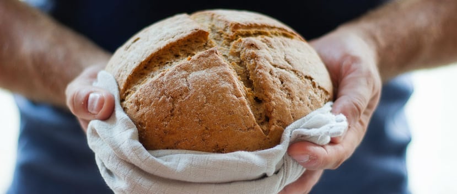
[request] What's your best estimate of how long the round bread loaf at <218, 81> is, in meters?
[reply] about 0.195 meters
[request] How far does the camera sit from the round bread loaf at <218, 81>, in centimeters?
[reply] about 52.1 centimeters
